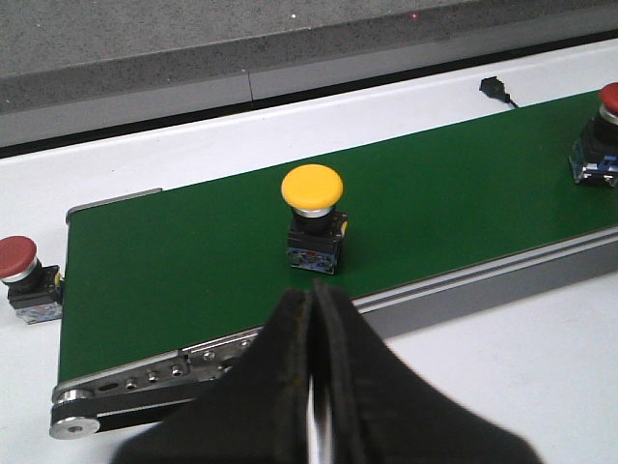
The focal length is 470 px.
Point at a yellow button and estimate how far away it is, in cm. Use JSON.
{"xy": [312, 186], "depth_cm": 29.0}
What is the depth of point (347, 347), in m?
0.082
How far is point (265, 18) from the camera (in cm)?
54.8
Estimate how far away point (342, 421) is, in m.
0.064
